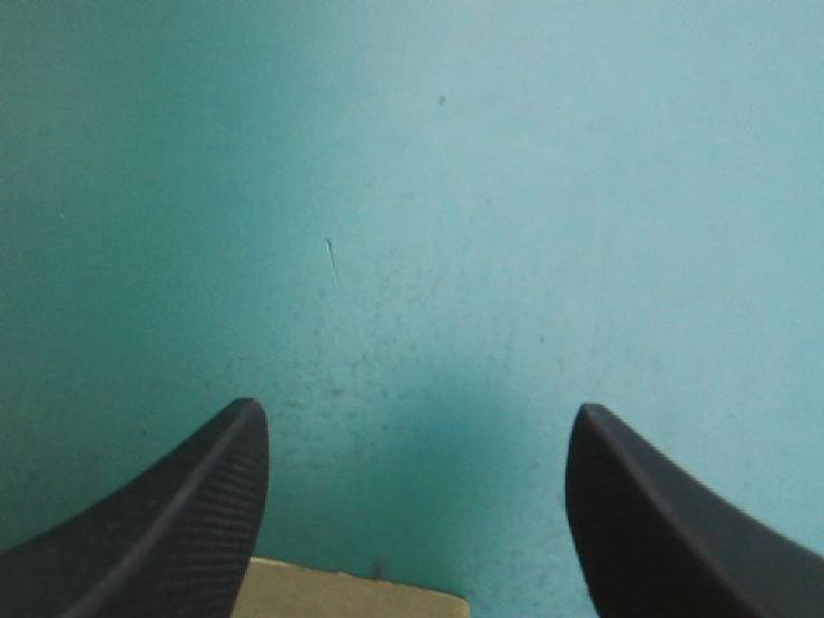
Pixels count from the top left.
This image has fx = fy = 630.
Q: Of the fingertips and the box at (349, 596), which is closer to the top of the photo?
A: The fingertips are nearer the top of the photo than the box at (349, 596).
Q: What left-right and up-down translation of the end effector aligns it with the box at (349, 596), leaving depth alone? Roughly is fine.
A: Shift it 27 mm left and 147 mm down.
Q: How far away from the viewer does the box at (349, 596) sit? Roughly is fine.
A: Somewhere near 270 mm.
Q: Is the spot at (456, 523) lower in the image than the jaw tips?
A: Yes.
